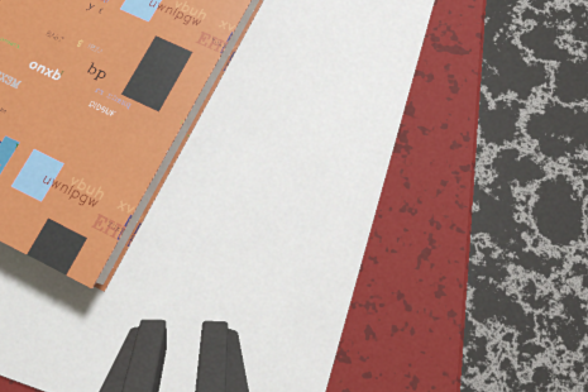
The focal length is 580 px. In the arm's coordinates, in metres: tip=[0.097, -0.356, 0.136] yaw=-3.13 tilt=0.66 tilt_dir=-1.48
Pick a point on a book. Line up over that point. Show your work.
Book: pixel (52, 42)
Going straight down, the gripper lands at: (214, 335)
Error right in the picture ≈ -0.064 m
Error up in the picture ≈ 0.104 m
Picture right, in the arm's axes = (cos(yaw), sin(yaw)) = (cos(-3.13), sin(-3.13)) = (-1.000, -0.012)
Picture up, in the arm's axes = (-sin(yaw), cos(yaw)) = (0.012, -1.000)
Move = error right × picture right + error up × picture up = -0.064 × (-1.000, -0.012) + 0.104 × (0.012, -1.000) = (0.065, -0.103) m
New position = tip + move = (0.097, -0.356) + (0.065, -0.103) = (0.162, -0.459) m
Length of the move = √(0.065² + (-0.103)²) = 0.122 m
Lined up to begin with (within 0.02 m)? 0.122 ≥ 0.02, so no
